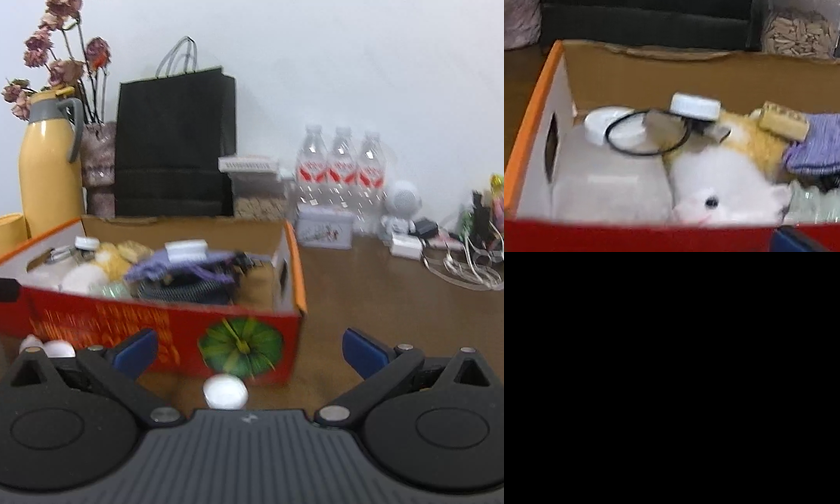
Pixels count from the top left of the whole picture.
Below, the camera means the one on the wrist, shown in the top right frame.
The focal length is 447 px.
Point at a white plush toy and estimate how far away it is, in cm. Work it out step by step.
Pixel: (721, 190)
Opposite edges: (672, 185), (783, 186)
Size in the image = sqrt((783 - 672)**2 + (186 - 185)**2) = 111 px
True size ~ 6.2 cm
Depth = focal length * true size / size in the image = 447 * 6.2 / 111 = 25.0 cm
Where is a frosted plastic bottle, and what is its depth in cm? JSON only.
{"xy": [608, 184], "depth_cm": 23.5}
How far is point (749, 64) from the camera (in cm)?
37.7
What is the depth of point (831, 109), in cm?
39.4
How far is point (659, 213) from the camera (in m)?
0.221
